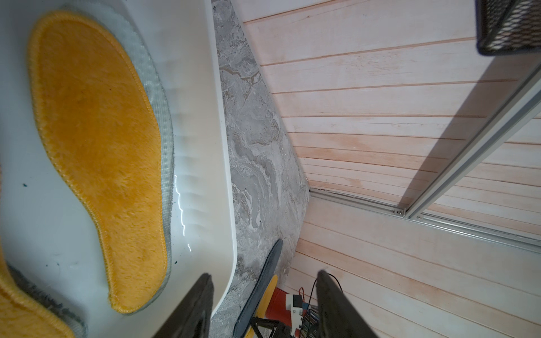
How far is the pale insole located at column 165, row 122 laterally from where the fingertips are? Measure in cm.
My estimate is 9.9 cm left.
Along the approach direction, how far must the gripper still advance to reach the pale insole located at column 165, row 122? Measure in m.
0.125 m forward.
